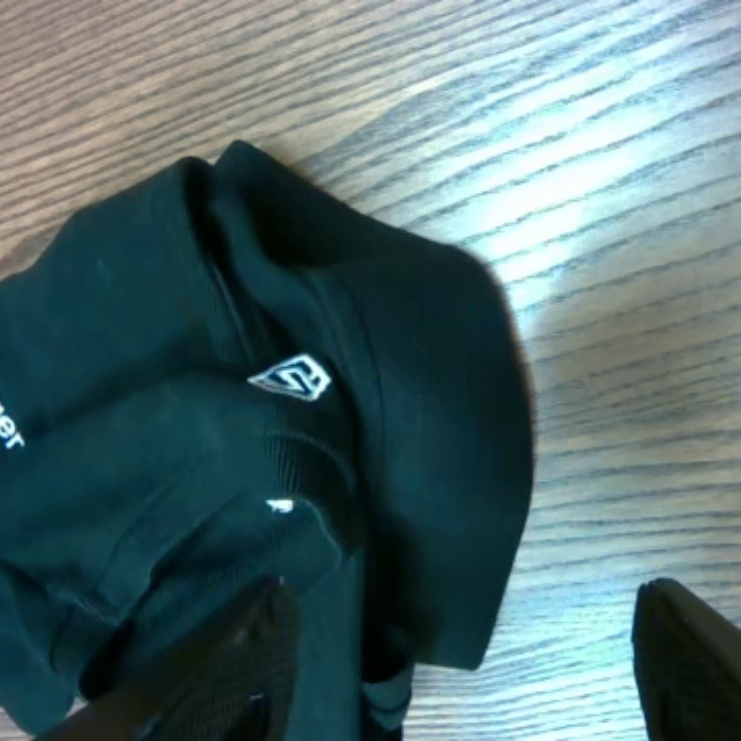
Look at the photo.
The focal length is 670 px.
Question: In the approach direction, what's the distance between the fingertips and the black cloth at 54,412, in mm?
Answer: 137

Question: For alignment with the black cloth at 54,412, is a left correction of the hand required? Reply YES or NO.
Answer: YES.

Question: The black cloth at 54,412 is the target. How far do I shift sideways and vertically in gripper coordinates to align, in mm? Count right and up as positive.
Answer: (-148, -43)

